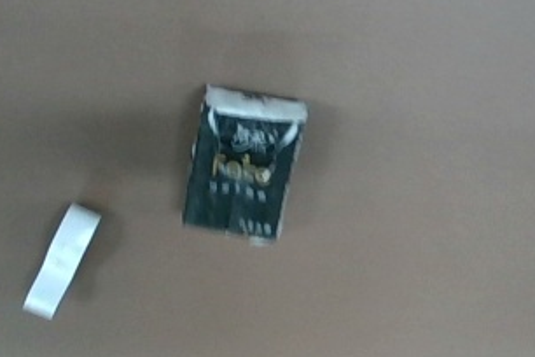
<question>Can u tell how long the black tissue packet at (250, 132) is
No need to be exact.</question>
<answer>7 cm</answer>
